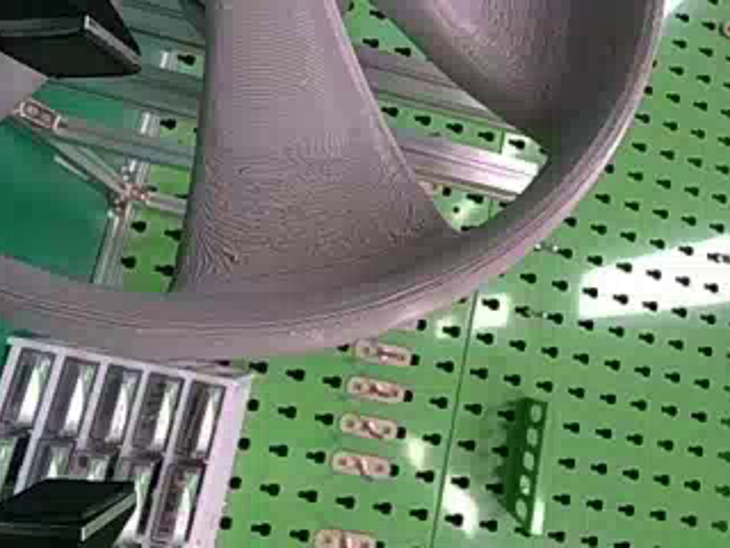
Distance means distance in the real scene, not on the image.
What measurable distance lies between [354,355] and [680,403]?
1.630 ft

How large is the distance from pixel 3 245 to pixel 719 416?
0.938 meters

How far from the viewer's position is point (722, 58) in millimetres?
803

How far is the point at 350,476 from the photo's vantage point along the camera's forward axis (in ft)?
2.152

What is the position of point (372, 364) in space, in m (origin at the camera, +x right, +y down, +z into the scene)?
(0.012, 0.124, 0.679)

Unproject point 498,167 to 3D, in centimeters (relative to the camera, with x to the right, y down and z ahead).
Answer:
(7.9, -6.3, 28.7)

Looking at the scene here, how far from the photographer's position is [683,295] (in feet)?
2.416

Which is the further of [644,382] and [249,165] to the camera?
[644,382]

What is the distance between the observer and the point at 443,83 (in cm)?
28.2

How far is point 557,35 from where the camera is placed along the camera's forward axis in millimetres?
185

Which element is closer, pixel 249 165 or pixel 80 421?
pixel 249 165

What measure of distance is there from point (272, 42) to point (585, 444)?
0.712 m

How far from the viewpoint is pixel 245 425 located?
0.653 m

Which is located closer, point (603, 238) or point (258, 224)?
point (258, 224)

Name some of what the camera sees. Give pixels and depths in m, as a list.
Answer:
- spoke (270, 149): 0.155 m

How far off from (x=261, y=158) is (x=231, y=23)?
42mm

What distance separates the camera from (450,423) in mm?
677

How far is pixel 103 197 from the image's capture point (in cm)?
63.3
